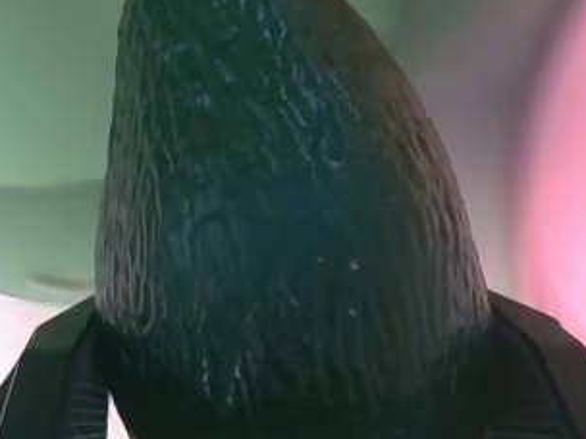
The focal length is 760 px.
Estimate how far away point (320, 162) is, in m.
0.092
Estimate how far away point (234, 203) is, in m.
0.093
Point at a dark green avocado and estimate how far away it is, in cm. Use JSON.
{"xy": [293, 299], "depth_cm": 9.2}
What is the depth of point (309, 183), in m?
0.092
